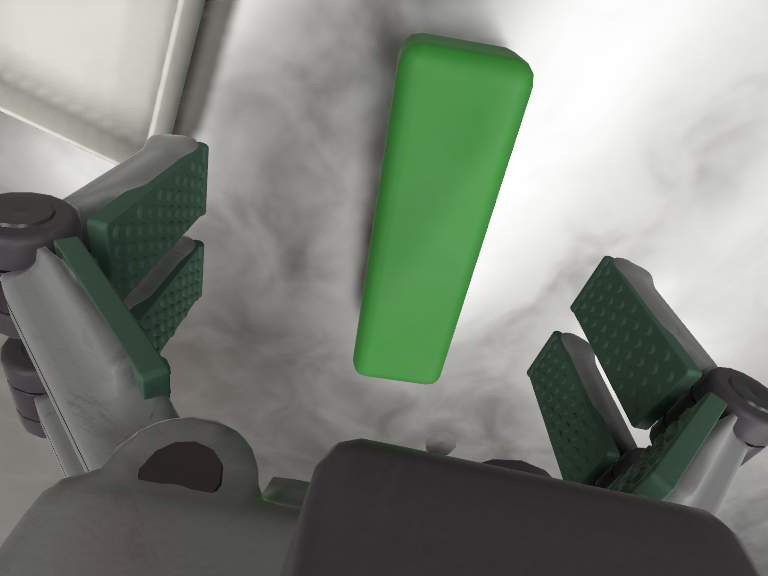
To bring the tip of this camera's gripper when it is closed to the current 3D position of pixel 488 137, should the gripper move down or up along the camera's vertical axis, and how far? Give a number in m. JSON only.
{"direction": "up", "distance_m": 0.063}

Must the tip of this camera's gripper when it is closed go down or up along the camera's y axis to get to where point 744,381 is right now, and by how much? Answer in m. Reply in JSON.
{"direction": "down", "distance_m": 0.023}

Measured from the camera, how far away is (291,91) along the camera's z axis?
23.8 cm

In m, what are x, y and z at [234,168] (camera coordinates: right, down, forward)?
(-0.089, -0.071, 0.265)

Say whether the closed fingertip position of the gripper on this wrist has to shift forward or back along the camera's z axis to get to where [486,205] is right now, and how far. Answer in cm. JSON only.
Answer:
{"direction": "forward", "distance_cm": 8.2}

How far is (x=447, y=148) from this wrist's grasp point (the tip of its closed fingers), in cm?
9.2

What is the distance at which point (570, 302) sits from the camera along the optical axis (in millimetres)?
310

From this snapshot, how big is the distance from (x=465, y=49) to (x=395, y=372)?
18.6cm

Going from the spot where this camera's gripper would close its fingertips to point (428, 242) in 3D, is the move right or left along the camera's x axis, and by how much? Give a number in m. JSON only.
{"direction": "right", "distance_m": 0.020}

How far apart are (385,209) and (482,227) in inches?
1.97

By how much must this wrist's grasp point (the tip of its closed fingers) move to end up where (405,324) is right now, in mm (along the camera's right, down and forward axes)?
(10, 26, 128)

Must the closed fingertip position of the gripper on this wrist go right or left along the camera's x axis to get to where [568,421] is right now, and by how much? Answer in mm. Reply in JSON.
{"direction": "right", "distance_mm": 50}

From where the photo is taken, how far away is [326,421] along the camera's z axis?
0.399 metres

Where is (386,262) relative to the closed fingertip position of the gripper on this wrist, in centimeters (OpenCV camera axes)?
(-0.1, -1.0, 10.3)

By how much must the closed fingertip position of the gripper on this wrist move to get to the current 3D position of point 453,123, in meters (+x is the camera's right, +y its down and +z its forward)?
(0.028, -0.068, 0.059)

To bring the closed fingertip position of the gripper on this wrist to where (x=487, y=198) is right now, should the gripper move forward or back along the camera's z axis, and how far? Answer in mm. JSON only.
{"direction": "forward", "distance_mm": 80}

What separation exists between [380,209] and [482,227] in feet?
0.172

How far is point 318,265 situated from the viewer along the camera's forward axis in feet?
0.992

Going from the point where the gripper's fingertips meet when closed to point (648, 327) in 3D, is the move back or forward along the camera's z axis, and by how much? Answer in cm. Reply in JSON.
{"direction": "back", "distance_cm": 3.1}

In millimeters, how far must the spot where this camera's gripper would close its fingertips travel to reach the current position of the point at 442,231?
98
